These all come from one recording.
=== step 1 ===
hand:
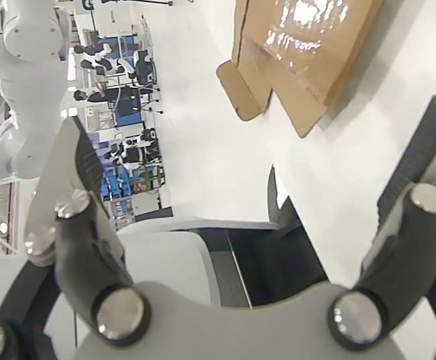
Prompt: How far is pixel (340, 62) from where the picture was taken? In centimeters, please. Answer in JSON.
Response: {"answer_cm": 14.5}

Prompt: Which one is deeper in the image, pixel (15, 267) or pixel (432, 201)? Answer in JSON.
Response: {"answer": "pixel (15, 267)"}

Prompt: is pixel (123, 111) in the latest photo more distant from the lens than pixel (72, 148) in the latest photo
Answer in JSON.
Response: {"answer": true}

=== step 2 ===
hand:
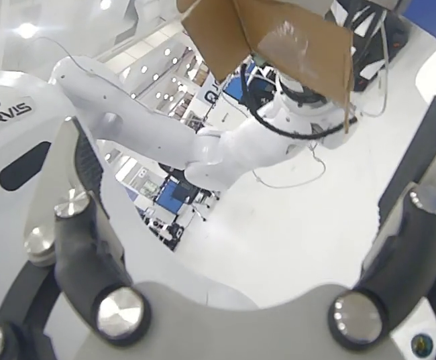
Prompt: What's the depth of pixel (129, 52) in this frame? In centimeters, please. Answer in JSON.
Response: {"answer_cm": 649.1}

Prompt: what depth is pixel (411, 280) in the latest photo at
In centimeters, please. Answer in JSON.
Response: {"answer_cm": 6.9}

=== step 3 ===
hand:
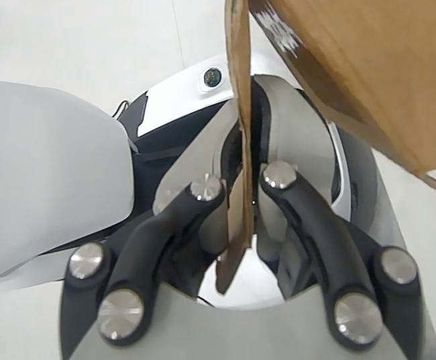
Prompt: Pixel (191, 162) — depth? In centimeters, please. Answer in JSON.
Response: {"answer_cm": 9.8}

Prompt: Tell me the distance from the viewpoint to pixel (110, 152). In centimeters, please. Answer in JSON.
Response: {"answer_cm": 42.0}

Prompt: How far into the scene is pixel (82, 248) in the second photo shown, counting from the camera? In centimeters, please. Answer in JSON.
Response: {"answer_cm": 8.1}

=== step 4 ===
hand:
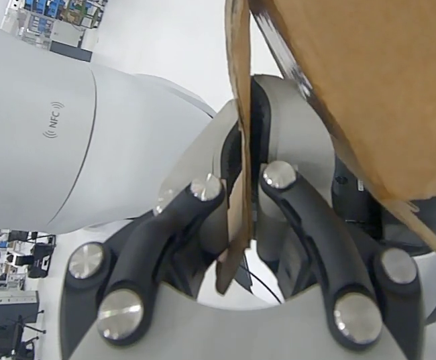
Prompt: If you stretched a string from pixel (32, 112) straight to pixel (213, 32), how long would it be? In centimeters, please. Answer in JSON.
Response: {"answer_cm": 224.4}

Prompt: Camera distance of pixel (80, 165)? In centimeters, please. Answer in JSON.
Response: {"answer_cm": 35.5}

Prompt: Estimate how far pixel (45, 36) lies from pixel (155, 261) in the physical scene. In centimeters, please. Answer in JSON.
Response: {"answer_cm": 559.0}

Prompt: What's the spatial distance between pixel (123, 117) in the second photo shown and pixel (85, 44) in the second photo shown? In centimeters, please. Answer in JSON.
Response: {"answer_cm": 634.4}

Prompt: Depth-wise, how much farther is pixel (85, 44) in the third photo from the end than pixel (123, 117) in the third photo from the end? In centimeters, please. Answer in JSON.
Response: {"answer_cm": 534.0}

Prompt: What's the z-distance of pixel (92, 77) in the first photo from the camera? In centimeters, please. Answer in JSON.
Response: {"answer_cm": 538.3}

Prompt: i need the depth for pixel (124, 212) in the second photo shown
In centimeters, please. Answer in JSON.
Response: {"answer_cm": 44.6}

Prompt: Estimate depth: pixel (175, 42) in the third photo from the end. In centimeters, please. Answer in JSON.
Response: {"answer_cm": 661.5}

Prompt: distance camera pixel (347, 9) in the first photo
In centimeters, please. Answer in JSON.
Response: {"answer_cm": 12.9}

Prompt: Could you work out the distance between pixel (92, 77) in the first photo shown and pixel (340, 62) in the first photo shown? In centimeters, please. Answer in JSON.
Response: {"answer_cm": 591.7}

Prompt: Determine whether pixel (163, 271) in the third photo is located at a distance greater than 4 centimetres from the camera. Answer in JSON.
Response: {"answer": true}

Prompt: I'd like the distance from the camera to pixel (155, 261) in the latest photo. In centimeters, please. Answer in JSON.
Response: {"answer_cm": 7.6}

